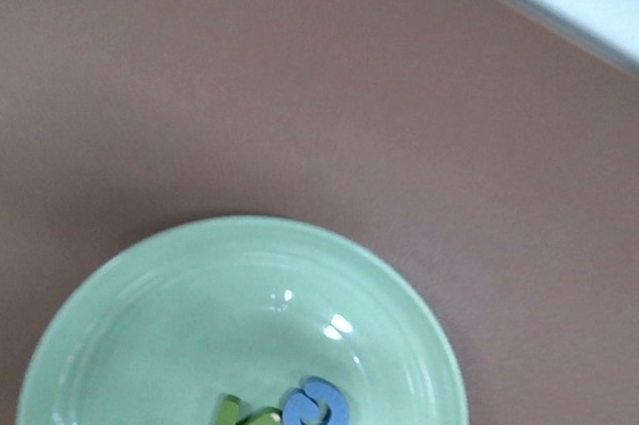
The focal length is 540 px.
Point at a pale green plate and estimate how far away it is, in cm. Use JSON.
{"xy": [242, 307], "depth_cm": 25.8}
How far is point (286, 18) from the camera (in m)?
0.26
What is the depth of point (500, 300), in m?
0.28
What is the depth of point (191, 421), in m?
0.26
